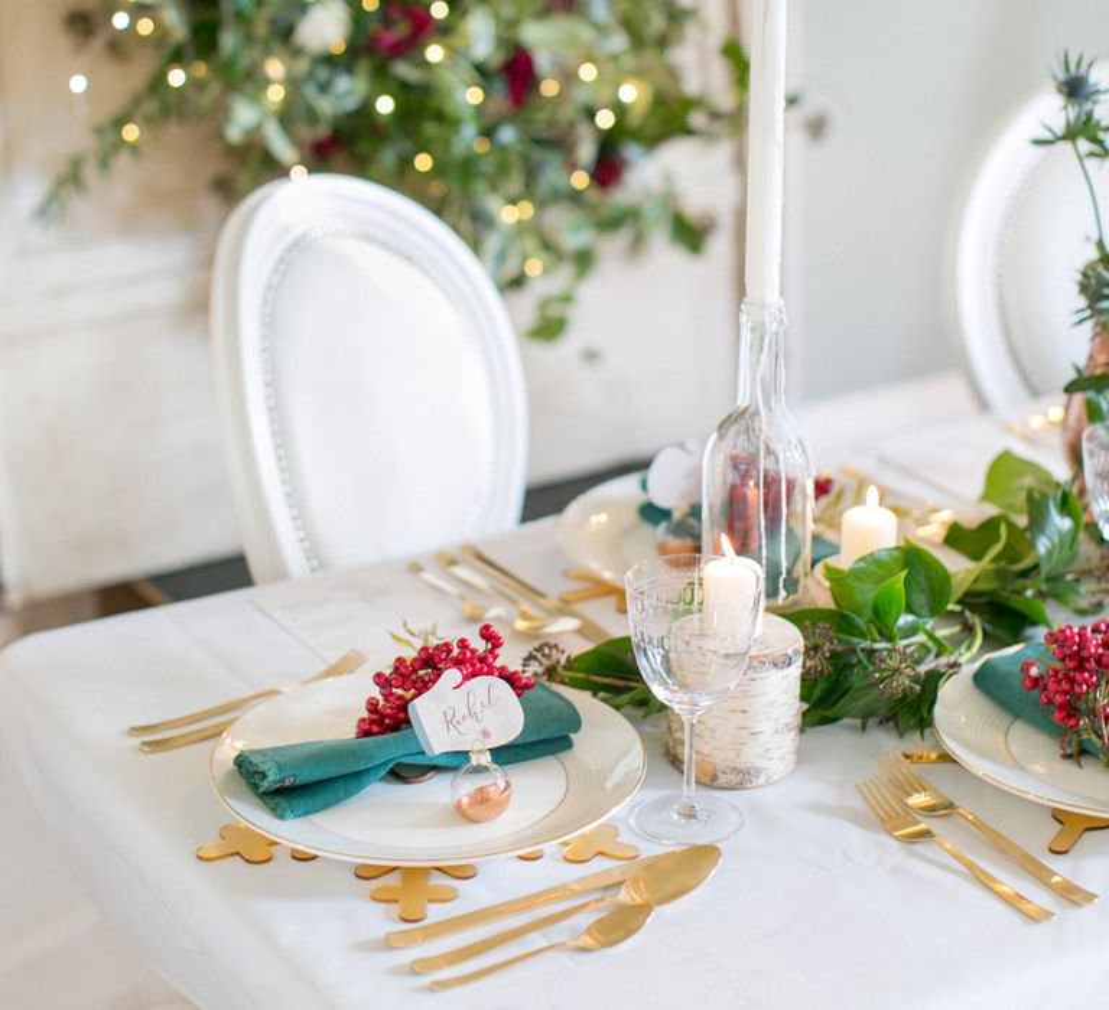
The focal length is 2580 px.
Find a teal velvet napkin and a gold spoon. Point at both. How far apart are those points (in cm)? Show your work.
Teal velvet napkin: pixel (377, 753), depth: about 165.8 cm
Gold spoon: pixel (631, 892), depth: about 157.8 cm
Difference across the image: about 17.9 cm
Depth difference = 165.8 - 157.8 = 8.0 cm
Straight-line distance = sqrt(difference across the image^2 + depth difference^2) = sqrt(17.9^2 + 8.0^2) = 19.6 cm
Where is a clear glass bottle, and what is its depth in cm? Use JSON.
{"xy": [760, 466], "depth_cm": 187.9}
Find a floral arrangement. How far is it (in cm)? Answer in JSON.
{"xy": [914, 608], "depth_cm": 183.4}
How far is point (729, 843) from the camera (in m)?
1.64
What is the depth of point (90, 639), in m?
2.00
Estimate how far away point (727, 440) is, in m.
1.88
